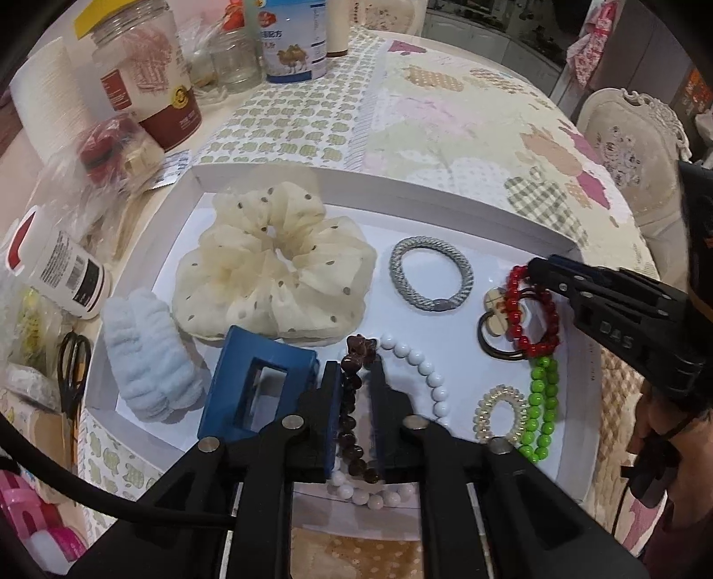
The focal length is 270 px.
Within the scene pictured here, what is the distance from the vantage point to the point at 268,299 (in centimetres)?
13.9

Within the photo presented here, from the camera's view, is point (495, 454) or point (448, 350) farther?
point (448, 350)

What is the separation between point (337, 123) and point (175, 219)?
0.20 metres

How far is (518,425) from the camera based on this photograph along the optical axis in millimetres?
142

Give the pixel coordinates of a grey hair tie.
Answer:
(429,280)

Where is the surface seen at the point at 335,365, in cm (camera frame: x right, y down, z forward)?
(-0.9, 2.9, 11.5)

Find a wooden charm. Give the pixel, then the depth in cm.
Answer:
(499,310), 17.1 cm

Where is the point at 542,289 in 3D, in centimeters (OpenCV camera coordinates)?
(14.8, -0.8, 18.2)

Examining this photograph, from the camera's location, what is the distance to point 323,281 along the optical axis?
0.475ft

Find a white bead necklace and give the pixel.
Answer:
[434,379]

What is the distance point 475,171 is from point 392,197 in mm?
121

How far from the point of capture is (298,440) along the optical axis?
0.240 feet

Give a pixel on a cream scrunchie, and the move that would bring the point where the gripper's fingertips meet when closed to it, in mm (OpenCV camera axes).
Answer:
(277, 262), offset (-45, -56, 20)

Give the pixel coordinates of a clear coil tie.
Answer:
(501, 414)

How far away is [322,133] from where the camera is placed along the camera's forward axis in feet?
0.81

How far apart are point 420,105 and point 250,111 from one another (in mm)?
222

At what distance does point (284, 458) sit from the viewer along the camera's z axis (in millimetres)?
63

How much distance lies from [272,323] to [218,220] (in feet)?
0.27

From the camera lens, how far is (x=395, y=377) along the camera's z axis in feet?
0.51

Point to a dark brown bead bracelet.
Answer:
[347,425]

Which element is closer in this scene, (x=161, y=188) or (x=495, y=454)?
(x=495, y=454)

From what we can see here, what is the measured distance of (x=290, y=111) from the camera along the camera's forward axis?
0.879 feet

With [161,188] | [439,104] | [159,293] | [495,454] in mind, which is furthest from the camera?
[439,104]
